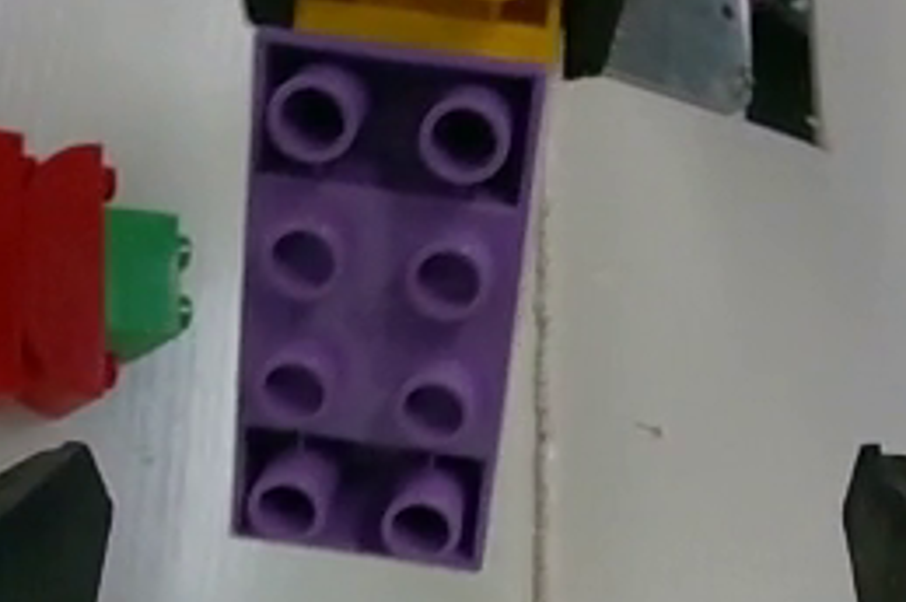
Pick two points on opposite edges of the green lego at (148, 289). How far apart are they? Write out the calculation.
True span ≈ 3.5 cm
Edge pixels: (148, 211), (148, 351)
Span in pixels = 351 - 211 = 140 px
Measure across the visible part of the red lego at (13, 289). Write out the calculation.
True span ≈ 6.3 cm
Edge pixels: (11, 399), (18, 137)
Span in pixels = √((18 - 11)² + (399 - 137)²) = 262 px
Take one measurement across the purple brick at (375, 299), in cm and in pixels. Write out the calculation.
True span ≈ 3.1 cm
Edge pixels: (246, 284), (517, 316)
Span in pixels = √((517 - 246)² + (316 - 284)²) = 273 px
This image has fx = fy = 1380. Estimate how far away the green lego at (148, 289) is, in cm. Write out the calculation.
Depth = focal length · true span / span in pixels = 1380 · 3.5 / 140 = 34.5 cm
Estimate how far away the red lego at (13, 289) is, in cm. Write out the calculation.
Depth = focal length · true span / span in pixels = 1380 · 6.3 / 262 = 33.2 cm
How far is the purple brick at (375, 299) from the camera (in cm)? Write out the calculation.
Depth = focal length · true span / span in pixels = 1380 · 3.1 / 273 = 15.7 cm
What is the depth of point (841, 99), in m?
0.55
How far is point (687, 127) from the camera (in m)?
0.49
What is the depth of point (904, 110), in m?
0.57
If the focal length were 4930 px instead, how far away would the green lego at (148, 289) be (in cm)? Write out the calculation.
Depth = focal length · true span / span in pixels = 4930 · 3.5 / 140 = 123.2 cm
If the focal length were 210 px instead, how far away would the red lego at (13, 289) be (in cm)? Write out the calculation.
Depth = focal length · true span / span in pixels = 210 · 6.3 / 262 = 5.0 cm
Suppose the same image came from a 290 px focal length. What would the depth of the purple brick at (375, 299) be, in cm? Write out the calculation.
Depth = focal length · true span / span in pixels = 290 · 3.1 / 273 = 3.3 cm
